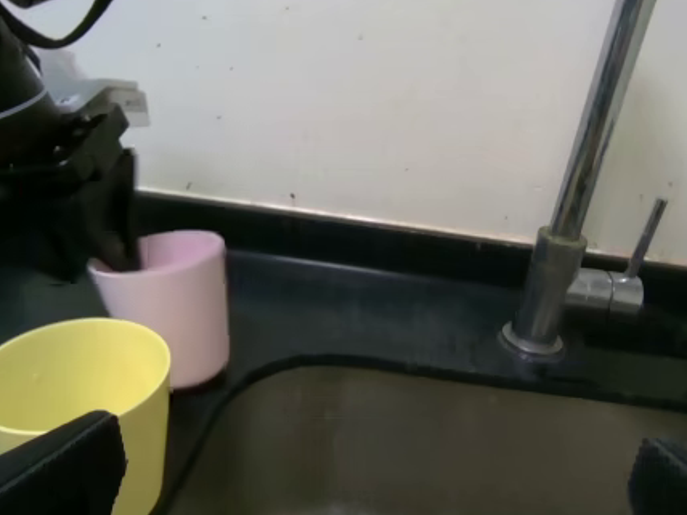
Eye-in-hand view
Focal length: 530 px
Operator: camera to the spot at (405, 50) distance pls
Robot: around 15 inches
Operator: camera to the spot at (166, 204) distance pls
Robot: around 17 inches
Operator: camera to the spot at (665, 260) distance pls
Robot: around 16 inches
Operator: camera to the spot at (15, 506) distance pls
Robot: around 3 inches
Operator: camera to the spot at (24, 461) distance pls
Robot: around 3 inches
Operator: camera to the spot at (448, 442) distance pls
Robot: around 12 inches
